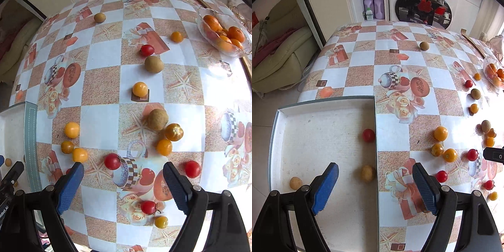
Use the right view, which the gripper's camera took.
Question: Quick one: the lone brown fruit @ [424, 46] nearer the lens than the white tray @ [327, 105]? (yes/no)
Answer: No.

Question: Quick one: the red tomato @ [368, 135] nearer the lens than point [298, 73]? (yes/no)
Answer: Yes.

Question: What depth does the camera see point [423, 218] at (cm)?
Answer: Around 14.6 cm.

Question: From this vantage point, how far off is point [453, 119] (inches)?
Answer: Around 8.0 in.

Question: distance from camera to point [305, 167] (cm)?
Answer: Around 18.0 cm.

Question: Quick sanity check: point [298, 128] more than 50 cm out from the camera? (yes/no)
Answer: No.

